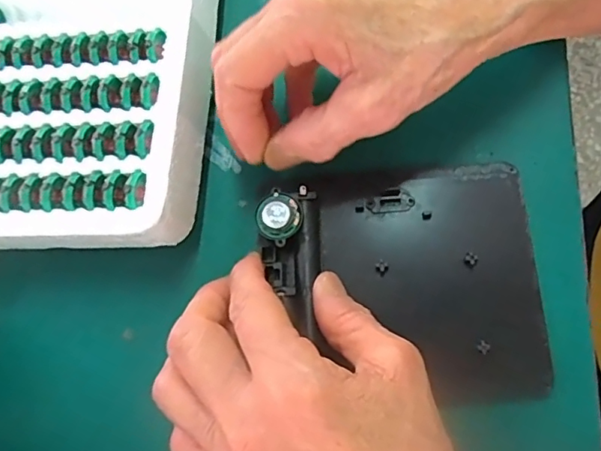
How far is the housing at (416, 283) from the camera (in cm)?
24.1
